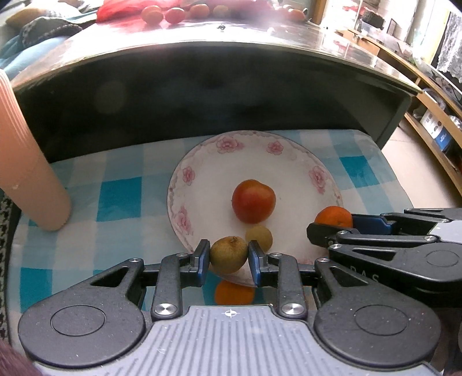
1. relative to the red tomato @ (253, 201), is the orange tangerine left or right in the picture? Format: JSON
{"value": "right"}
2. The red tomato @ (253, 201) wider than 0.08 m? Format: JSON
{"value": false}
